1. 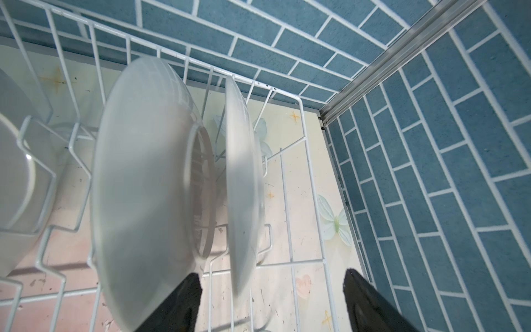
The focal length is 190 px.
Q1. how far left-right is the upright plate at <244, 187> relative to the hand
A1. left: 0.5 inches

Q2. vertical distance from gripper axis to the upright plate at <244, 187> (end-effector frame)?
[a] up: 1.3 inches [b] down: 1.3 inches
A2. [a]

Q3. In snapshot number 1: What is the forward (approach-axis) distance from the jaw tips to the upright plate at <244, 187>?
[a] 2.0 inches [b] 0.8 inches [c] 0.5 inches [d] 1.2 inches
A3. [d]

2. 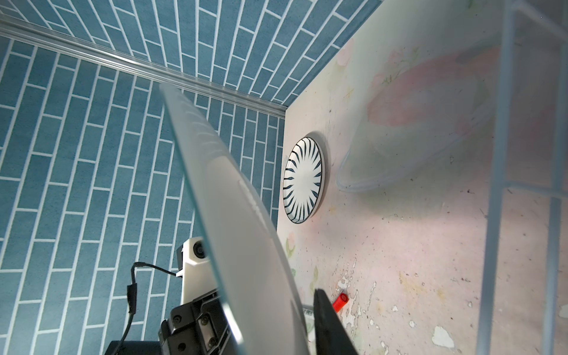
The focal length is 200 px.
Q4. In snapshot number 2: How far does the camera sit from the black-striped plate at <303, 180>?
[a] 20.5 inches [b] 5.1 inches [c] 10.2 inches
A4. [a]

